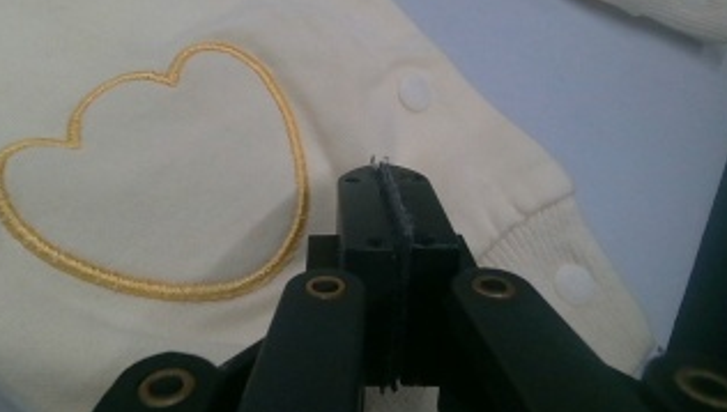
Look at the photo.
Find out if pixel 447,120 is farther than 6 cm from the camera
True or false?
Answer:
true
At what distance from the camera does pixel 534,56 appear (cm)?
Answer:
I'd say 17.3 cm.
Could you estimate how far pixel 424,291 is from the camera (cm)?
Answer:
8.2 cm or so.
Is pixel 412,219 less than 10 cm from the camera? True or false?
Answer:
true
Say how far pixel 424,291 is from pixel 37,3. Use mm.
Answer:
About 113 mm apart.
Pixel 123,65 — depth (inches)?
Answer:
It's roughly 4.3 in from the lens.
